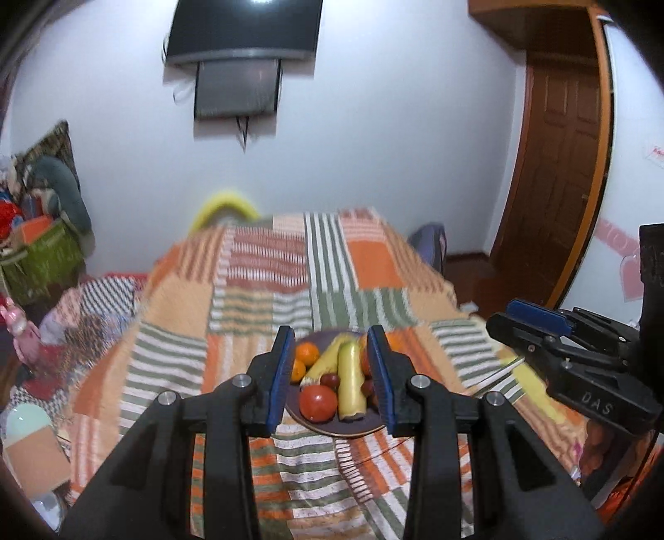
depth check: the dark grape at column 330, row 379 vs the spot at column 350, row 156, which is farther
The spot at column 350, row 156.
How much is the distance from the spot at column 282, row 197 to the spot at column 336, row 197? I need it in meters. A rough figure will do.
Around 0.30 m.
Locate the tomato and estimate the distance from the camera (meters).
column 318, row 403, 0.27 m
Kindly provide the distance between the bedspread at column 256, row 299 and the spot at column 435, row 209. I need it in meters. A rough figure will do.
Around 1.55 m.
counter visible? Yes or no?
No.
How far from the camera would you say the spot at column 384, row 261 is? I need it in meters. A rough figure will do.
Around 0.62 m.
